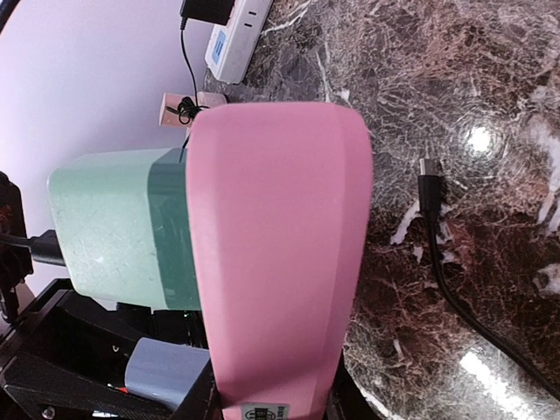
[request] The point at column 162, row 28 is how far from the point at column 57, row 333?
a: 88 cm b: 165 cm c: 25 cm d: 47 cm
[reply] d
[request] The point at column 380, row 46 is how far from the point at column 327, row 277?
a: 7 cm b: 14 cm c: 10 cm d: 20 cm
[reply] b
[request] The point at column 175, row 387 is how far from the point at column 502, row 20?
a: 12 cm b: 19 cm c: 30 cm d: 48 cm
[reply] b
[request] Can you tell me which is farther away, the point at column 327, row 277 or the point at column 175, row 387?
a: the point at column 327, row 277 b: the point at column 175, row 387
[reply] b
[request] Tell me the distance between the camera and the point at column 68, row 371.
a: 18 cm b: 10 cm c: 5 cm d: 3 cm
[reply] b
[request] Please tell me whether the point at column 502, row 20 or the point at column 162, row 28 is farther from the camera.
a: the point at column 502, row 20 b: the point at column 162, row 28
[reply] b
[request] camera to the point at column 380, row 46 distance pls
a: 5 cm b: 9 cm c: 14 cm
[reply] c
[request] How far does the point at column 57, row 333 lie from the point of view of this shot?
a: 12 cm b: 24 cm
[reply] a
